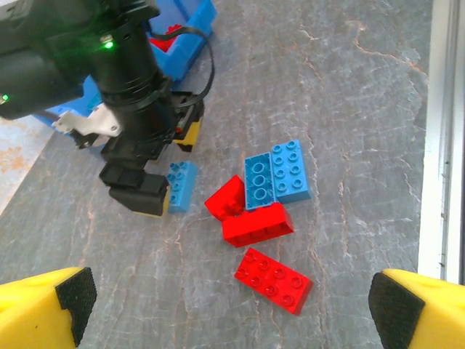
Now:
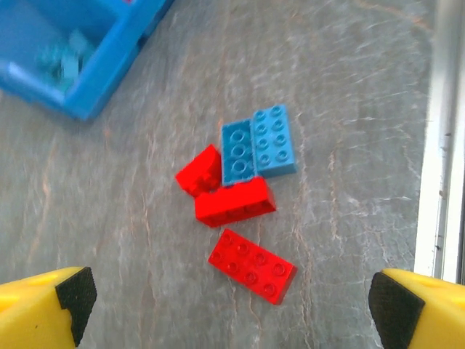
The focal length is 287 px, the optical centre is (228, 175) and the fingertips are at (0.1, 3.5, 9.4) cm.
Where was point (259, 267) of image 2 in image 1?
[279, 281]
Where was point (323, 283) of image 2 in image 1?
[336, 295]
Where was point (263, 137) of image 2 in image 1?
[280, 168]
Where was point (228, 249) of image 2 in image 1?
[251, 265]
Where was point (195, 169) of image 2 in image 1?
[222, 196]
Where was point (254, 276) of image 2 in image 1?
[275, 289]
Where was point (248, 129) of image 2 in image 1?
[268, 161]
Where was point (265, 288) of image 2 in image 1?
[284, 299]
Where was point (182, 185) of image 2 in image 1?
[211, 211]
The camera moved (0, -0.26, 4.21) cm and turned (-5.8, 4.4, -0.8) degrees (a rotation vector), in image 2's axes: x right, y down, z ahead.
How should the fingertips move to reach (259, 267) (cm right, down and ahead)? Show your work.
Same point in image 1: (279, 281)
Lens distortion: small
With the camera's turn undone = (279, 281) rotated by (5.8, -4.4, 0.8) degrees = (254, 249)
Disparity in y = 249 - 267 = -18 px
Pixels from centre = 249 - 175 = 74 px
Depth = (focal length * move down - pixels from centre * move ahead) / disparity = (287 * (-0.26) - 74 * 4.21) / (-18) = (-74.62 - 311.54) / (-18) = -386.16 / (-18) = 21.5 cm
Right of the camera = (x - centre x) * depth / focal length = (259 - 228) * 21.5 / 287 = 2.3 cm
Down from the camera = (y - centre y) * depth / focal length = (267 - 175) * 21.5 / 287 = 6.9 cm
Offset = (right, down, depth) - fingertips = (2.3, 6.9, 21.5) - (0.1, 3.5, 9.4) = (2.2, 3.4, 12.1) cm
If I closed now, would that point be between the fingertips? no
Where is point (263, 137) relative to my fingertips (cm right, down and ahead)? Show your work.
Same point in image 1: (280, 168)
Lens distortion: small
With the camera's turn undone = (280, 168) rotated by (5.8, -4.4, 0.8) degrees = (258, 140)
Disparity in x = 258 - 263 = -5 px, too small to triangulate
Depth: about 25.7 cm
Right of the camera = (x - centre x) * depth / focal length = (263 - 228) * 25.7 / 287 = 3.1 cm
Down from the camera = (y - centre y) * depth / focal length = (137 - 175) * 25.7 / 287 = -3.4 cm
Offset = (right, down, depth) - fingertips = (3.1, -3.4, 25.7) - (0.1, 3.5, 9.4) = (3.0, -6.9, 16.3) cm
If I closed now, would that point be between the fingertips? no
